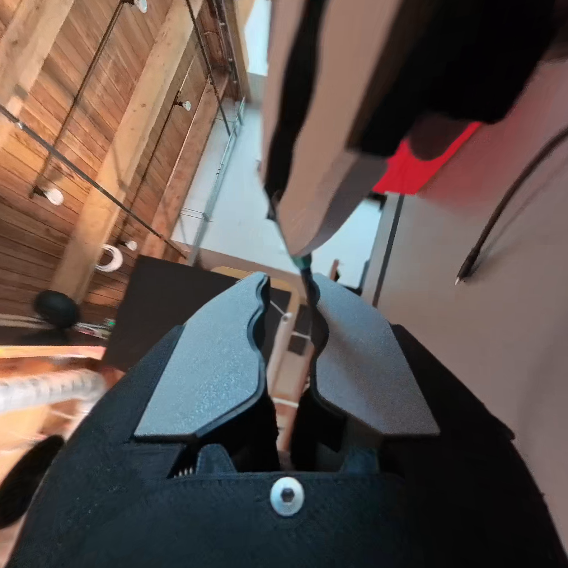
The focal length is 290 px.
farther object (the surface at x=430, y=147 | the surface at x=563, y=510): the surface at x=563, y=510
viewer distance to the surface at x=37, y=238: 2830 mm
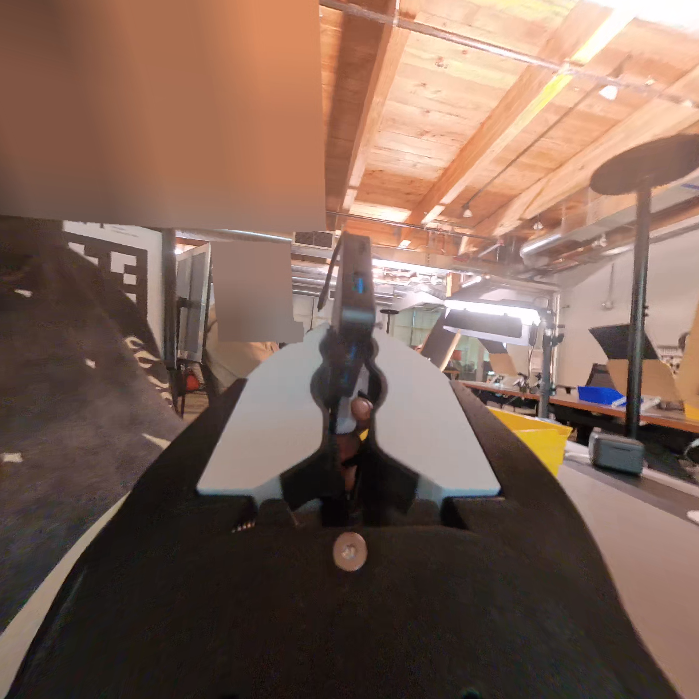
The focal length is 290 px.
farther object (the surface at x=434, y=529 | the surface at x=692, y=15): the surface at x=692, y=15
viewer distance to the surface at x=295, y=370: 98 mm
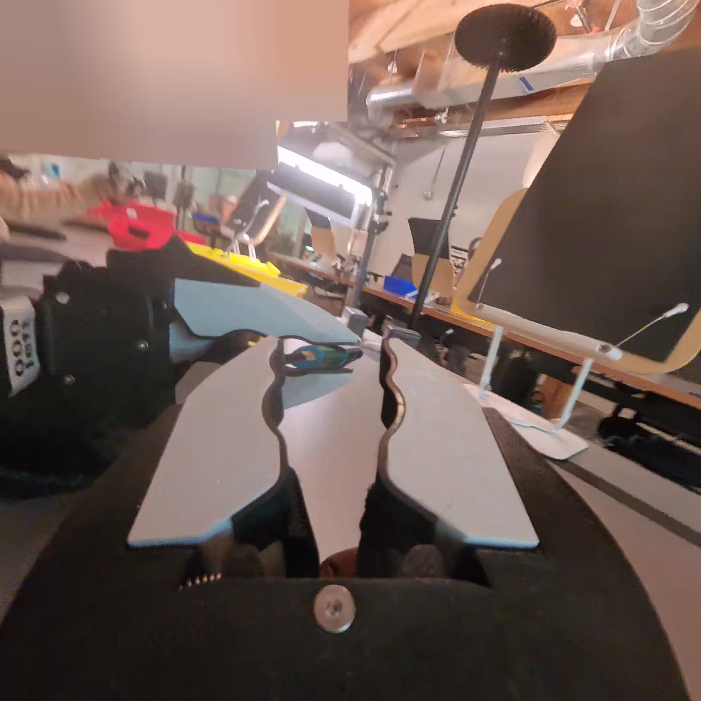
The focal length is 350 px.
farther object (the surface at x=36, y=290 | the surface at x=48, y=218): the surface at x=48, y=218
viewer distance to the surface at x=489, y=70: 1610 mm
